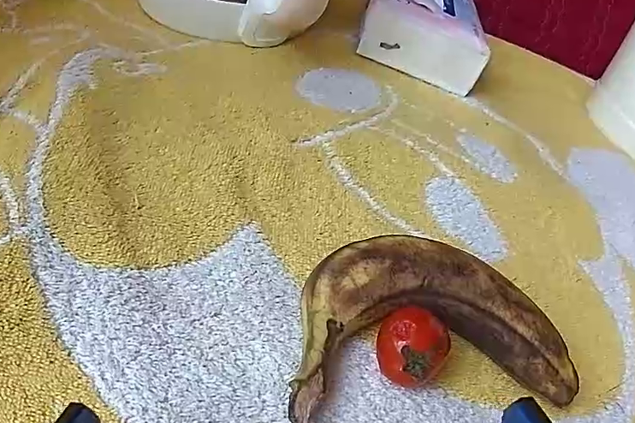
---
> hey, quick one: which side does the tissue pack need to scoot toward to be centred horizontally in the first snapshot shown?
left
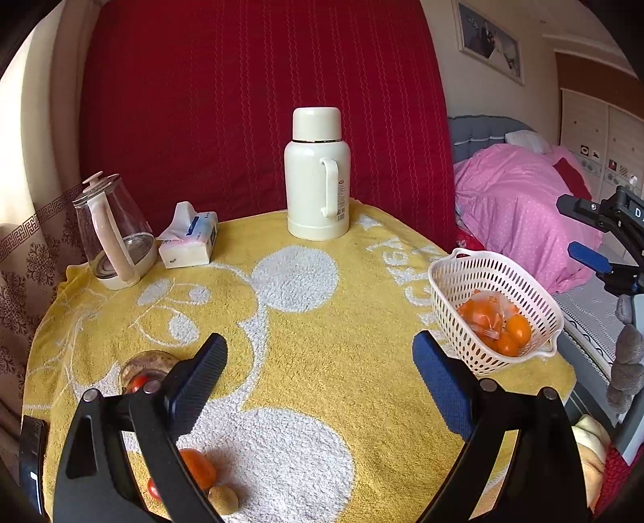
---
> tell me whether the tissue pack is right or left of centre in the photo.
left
